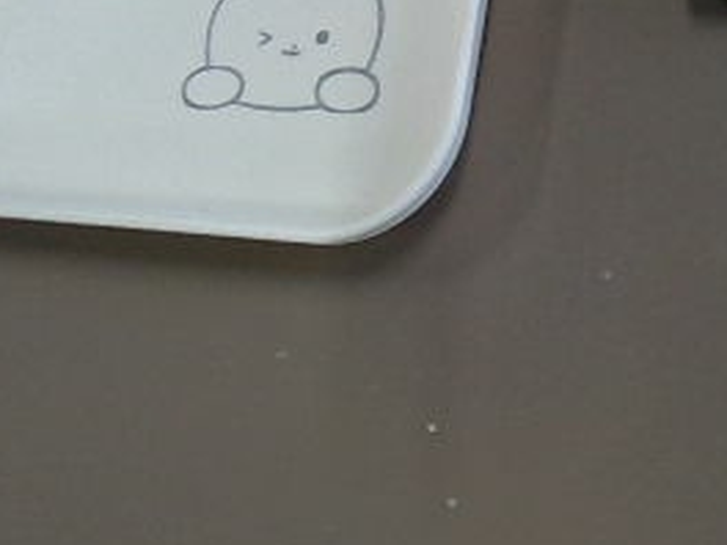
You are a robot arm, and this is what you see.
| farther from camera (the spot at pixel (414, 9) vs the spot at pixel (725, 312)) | the spot at pixel (414, 9) |
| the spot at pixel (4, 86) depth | 38.4 cm |
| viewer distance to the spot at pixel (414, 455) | 30.0 cm |
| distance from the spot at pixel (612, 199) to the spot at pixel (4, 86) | 19.0 cm |
